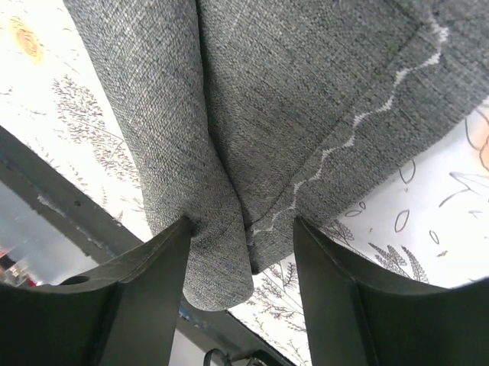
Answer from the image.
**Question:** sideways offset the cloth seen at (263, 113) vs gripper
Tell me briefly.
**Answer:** 0.4 in to the right, more or less.

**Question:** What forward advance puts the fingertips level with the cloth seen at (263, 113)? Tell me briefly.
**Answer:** Looks like 0.9 in.

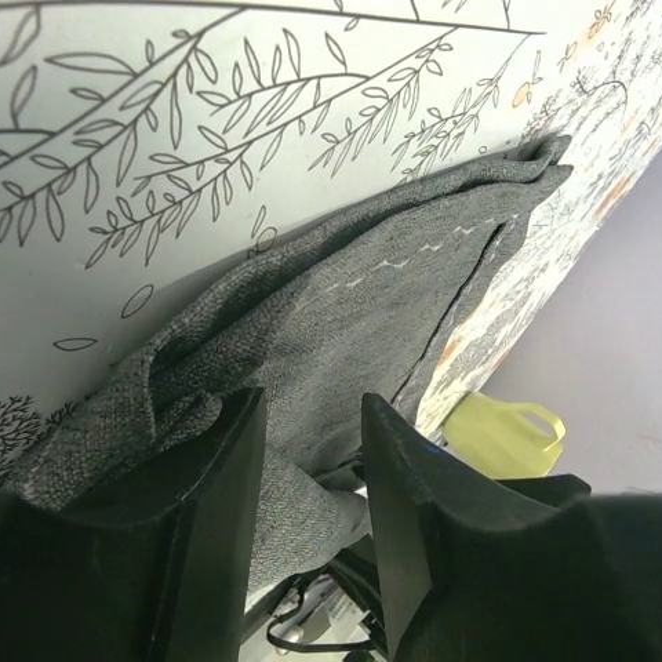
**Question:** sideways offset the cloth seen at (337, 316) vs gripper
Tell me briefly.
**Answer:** 0.3 in to the right, more or less.

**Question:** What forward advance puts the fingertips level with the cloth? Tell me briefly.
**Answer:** Looks like 0.9 in.

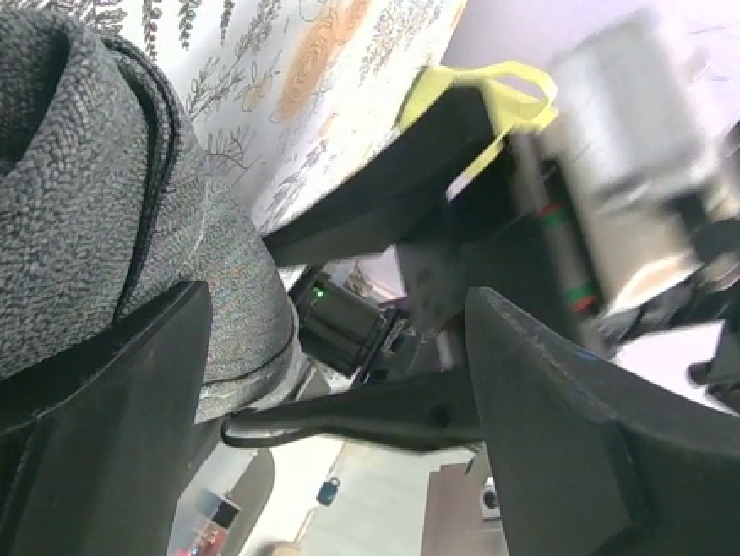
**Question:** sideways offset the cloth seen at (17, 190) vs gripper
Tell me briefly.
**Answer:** 1.6 in to the left, more or less.

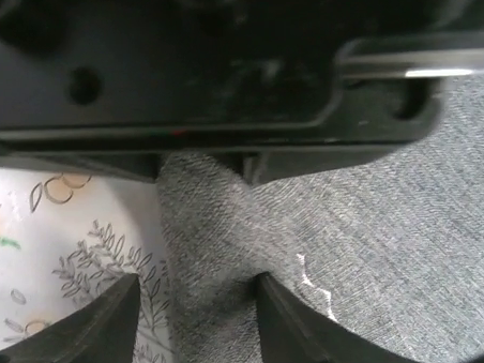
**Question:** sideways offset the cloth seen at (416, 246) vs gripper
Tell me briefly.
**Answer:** 3.7 in to the right, more or less.

